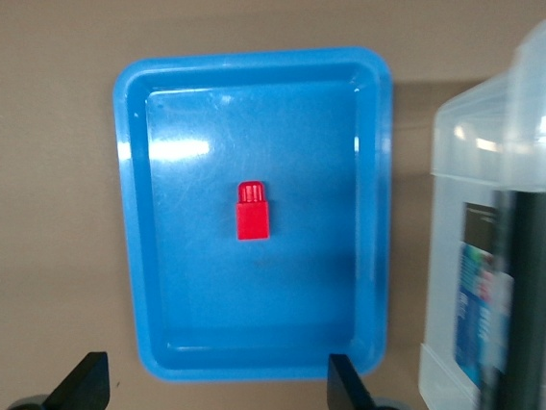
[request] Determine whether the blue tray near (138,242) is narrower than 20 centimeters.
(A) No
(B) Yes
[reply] (A) No
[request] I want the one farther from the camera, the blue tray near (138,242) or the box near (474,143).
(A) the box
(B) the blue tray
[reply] (B) the blue tray
